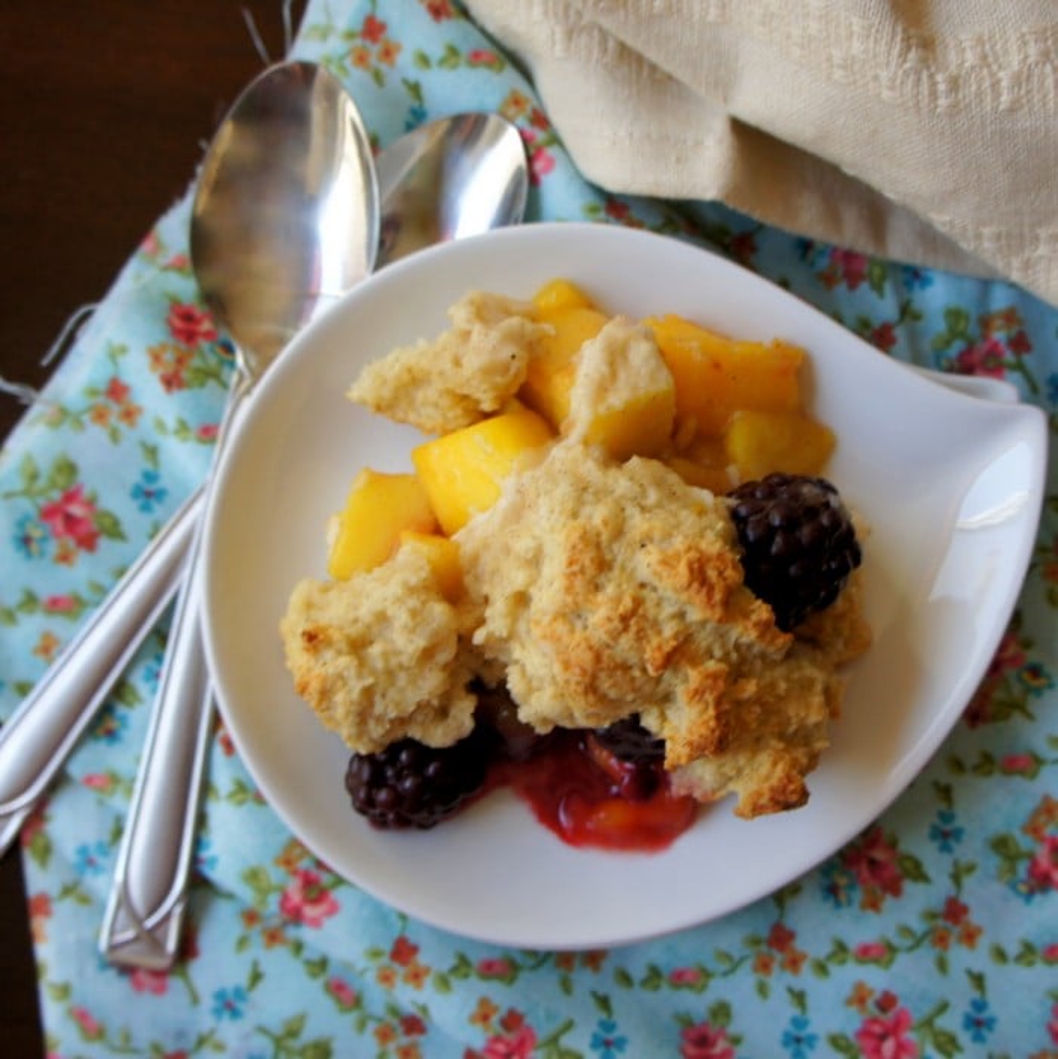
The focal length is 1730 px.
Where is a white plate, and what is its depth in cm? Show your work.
Position in the image: (496, 846)
Endpoints: (206, 635), (1028, 544)
Size in the image = √((1028 − 206)² + (635 − 544)²) = 827 px
Actual size ≈ 15.7 cm
Depth = focal length × actual size / size in the image = 1730 × 15.7 / 827 = 32.8 cm
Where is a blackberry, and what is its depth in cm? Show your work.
Position in the image: (794, 543)
Endpoints: (776, 475), (812, 612)
Size in the image = √((812 − 776)² + (612 − 475)²) = 142 px
Actual size ≈ 2.4 cm
Depth = focal length × actual size / size in the image = 1730 × 2.4 / 142 = 29.2 cm
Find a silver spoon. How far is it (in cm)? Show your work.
Position in the image: (263, 298)
Endpoints: (136, 938), (312, 68)
Size in the image = √((312 − 136)² + (938 − 68)²) = 888 px
Actual size ≈ 18.2 cm
Depth = focal length × actual size / size in the image = 1730 × 18.2 / 888 = 35.5 cm
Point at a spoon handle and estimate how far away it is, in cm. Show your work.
Position in the image: (168, 780)
Endpoints: (136, 966), (245, 376)
Size in the image = √((245 − 136)² + (966 − 376)²) = 600 px
Actual size ≈ 12.0 cm
Depth = focal length × actual size / size in the image = 1730 × 12.0 / 600 = 34.6 cm
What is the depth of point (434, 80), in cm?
36.0
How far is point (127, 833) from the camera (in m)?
0.347
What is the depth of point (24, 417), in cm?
36.5
